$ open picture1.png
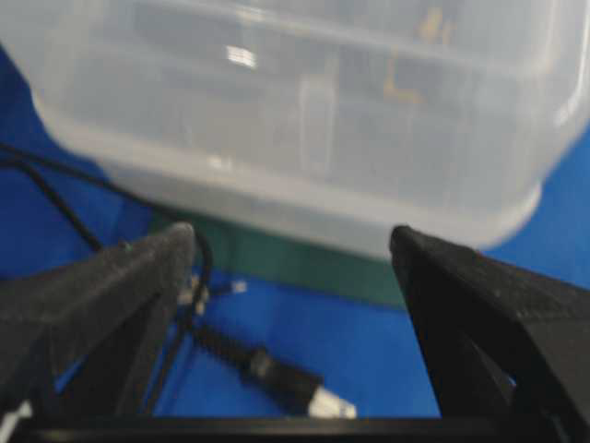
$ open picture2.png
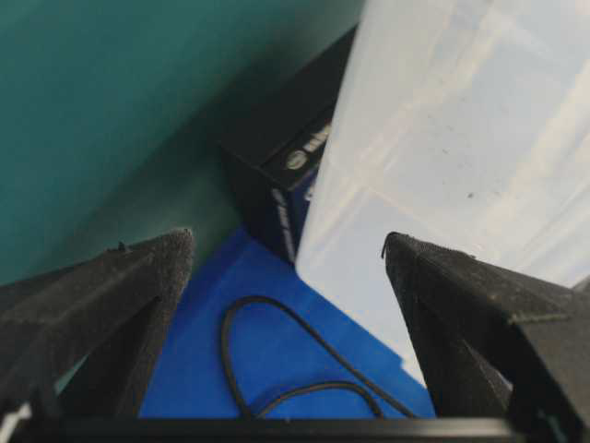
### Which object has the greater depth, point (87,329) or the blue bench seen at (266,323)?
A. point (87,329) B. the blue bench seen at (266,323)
B

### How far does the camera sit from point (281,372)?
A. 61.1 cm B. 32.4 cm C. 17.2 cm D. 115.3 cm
B

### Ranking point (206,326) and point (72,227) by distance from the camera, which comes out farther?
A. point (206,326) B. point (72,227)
A

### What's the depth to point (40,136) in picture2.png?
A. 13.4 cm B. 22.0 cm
B

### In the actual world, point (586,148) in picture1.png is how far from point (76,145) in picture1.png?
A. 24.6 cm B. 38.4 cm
A

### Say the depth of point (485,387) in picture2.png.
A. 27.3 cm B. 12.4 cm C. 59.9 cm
B

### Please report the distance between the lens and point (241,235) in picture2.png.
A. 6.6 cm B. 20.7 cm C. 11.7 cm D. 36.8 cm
D

